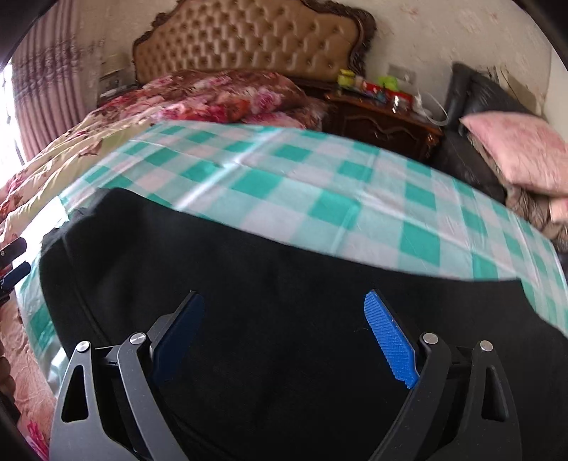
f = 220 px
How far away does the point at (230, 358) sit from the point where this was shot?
13.6 centimetres
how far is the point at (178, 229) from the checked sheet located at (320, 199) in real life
17.3 centimetres
